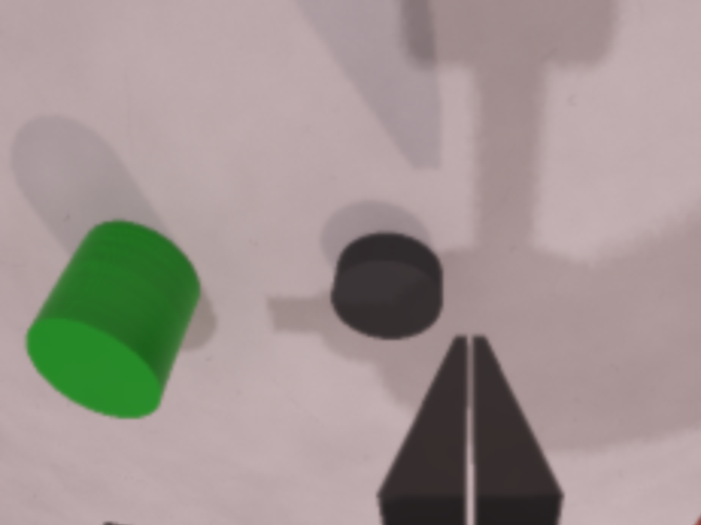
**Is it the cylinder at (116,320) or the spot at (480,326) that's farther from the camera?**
The spot at (480,326).

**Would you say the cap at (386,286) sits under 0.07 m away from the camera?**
No.

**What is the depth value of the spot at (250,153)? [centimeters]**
15.0 cm.

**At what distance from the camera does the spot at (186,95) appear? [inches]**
5.6 in.

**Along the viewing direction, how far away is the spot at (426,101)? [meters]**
0.135 m.

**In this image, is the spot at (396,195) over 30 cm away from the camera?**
No.

